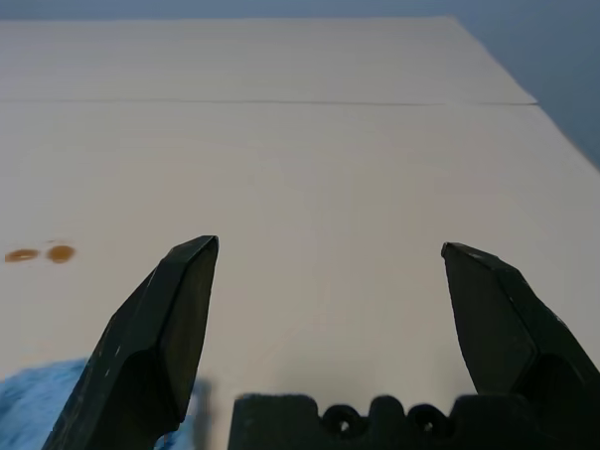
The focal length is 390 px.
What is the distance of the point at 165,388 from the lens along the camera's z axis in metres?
0.077

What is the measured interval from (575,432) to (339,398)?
0.131 metres

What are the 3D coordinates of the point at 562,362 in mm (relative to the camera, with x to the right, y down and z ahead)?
(50, 26, 73)

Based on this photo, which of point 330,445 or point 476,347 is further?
point 476,347

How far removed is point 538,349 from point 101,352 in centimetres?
8.2

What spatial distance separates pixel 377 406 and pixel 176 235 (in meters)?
0.259

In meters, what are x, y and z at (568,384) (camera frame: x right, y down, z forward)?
(0.050, 0.030, 0.071)

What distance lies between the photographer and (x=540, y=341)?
0.250 ft

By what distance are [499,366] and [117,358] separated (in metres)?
0.080

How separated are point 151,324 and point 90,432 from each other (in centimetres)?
2.1

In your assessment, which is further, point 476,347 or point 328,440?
point 476,347

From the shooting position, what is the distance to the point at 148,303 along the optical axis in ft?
0.260

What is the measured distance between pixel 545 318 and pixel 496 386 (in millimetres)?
20

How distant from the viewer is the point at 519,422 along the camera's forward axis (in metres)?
0.060

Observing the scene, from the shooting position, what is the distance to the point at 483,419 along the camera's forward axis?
0.060 m

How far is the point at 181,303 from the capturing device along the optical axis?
8.5 centimetres

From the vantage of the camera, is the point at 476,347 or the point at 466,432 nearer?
the point at 466,432

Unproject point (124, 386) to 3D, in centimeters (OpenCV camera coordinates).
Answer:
(-3.0, 2.7, 6.6)

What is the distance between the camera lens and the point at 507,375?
0.084 m

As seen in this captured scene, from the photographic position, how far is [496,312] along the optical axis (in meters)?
0.091

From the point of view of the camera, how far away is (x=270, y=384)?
19.6 centimetres
